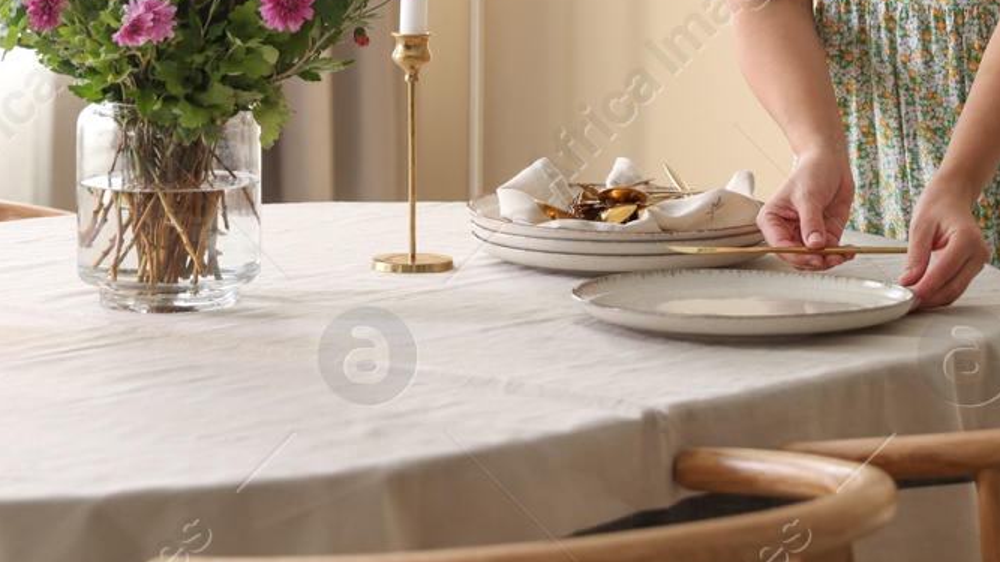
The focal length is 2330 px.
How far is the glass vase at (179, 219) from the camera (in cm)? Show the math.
Opposite edges: (123, 104), (123, 309)
Real size ~ 16.3 cm
Size in pixels = 309 - 104 = 205 px
Distance from the camera = focal length * real size / size in pixels = 2330 * 16.3 / 205 = 185.3 cm
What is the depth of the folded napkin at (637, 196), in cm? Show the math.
Opposite edges: (496, 191), (761, 204)
Real size ~ 23.2 cm
Size in pixels = sqrt((761 - 496)**2 + (204 - 191)**2) = 265 px
Distance from the camera = focal length * real size / size in pixels = 2330 * 23.2 / 265 = 204.0 cm
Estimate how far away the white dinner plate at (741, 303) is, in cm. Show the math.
Opposite edges: (580, 303), (912, 303)
Real size ~ 26.1 cm
Size in pixels = 912 - 580 = 332 px
Distance from the camera = focal length * real size / size in pixels = 2330 * 26.1 / 332 = 183.2 cm
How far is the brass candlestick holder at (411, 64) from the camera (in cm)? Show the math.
Opposite edges: (412, 34), (412, 273)
Real size ~ 21.0 cm
Size in pixels = 273 - 34 = 239 px
Distance from the camera = focal length * real size / size in pixels = 2330 * 21.0 / 239 = 204.7 cm
